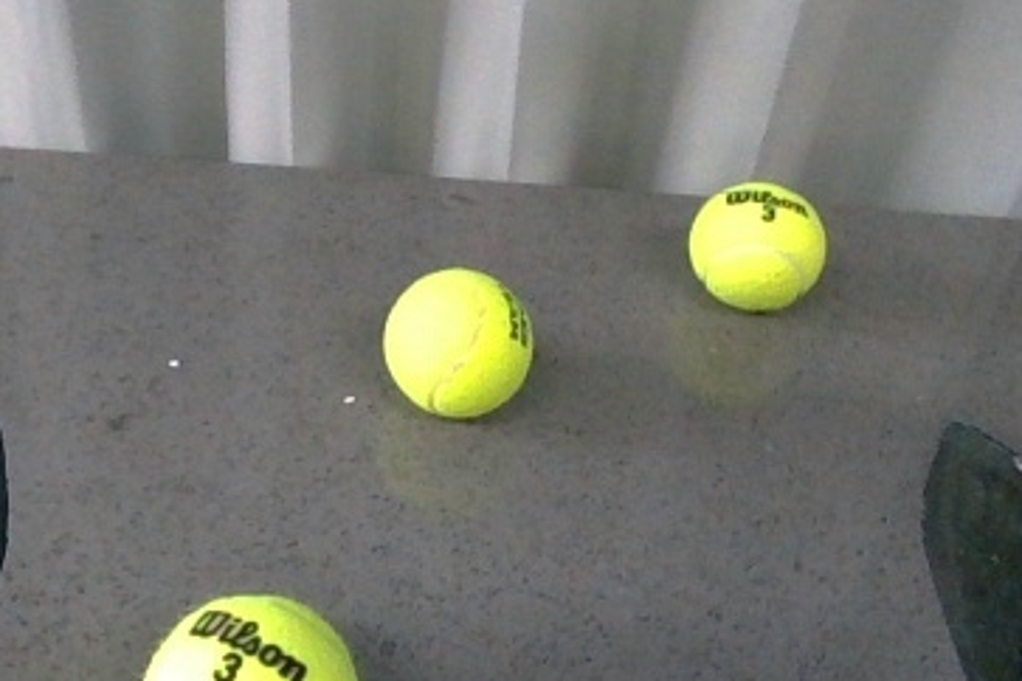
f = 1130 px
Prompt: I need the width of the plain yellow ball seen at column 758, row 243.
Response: Looks like 6.8 cm.

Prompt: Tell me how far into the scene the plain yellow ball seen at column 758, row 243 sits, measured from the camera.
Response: The depth is 57.8 cm.

